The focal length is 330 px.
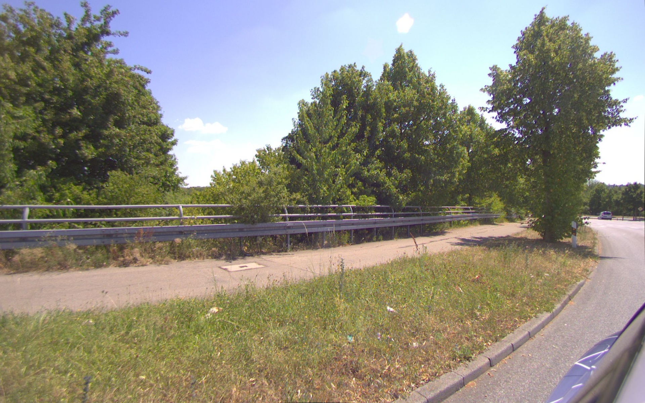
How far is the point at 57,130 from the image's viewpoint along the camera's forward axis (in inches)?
345

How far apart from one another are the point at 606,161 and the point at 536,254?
59.7ft

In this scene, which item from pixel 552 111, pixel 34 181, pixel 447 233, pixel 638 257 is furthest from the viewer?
pixel 447 233

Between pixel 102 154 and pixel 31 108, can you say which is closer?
pixel 31 108

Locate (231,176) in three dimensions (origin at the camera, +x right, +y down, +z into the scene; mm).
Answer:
(-2650, -630, 10208)

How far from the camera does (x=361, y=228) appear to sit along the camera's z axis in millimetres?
12144

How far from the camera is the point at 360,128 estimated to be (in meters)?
13.5

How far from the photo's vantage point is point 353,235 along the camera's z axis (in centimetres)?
1113

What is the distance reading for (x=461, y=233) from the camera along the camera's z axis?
14328 mm

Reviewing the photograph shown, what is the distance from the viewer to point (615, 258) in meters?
9.19

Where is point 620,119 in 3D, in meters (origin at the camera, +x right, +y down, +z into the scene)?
(10.05, -2.51, 11.08)

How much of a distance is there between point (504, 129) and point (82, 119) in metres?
14.1

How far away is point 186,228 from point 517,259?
7.44 meters

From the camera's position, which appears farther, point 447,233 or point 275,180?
point 447,233

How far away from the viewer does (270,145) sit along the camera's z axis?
33.4 ft

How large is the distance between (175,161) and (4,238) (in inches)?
319

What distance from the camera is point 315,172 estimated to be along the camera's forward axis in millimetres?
9880

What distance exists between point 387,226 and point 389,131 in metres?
4.03

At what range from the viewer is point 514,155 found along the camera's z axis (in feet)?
42.9

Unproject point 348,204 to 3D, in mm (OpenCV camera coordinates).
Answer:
(969, 206, 10651)

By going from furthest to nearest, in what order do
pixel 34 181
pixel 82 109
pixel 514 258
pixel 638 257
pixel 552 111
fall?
pixel 552 111, pixel 638 257, pixel 82 109, pixel 514 258, pixel 34 181

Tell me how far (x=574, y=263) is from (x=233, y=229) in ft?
25.7

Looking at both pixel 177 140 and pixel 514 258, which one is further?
pixel 177 140
